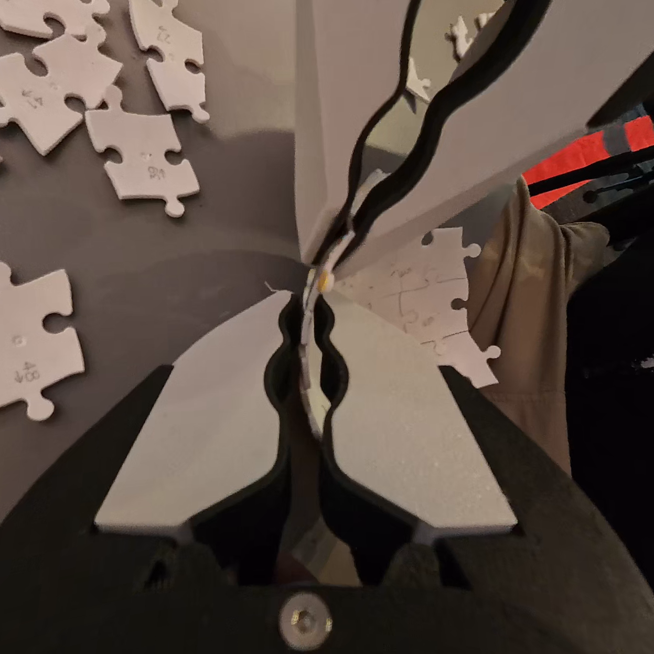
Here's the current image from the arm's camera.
> Which has the larger distance to the camera, the point at (x=174, y=8) or the point at (x=577, y=385)?
the point at (x=577, y=385)
> Distance between the point at (x=278, y=521) and the point at (x=377, y=202) please
6.8 cm
> From the camera, how far is the point at (x=377, y=202)?
9.5 cm
> Looking at this photo, what's the depth of the point at (x=51, y=222)?
11.3 cm
> The point at (x=569, y=458) and the point at (x=636, y=201): which of them is farther from the lens?
the point at (x=636, y=201)
> Estimate the camera's range to the point at (x=278, y=521).
7.5 cm
> Report the point-to-point distance between the point at (x=51, y=222) and the point at (x=636, y=201).
52.4 cm
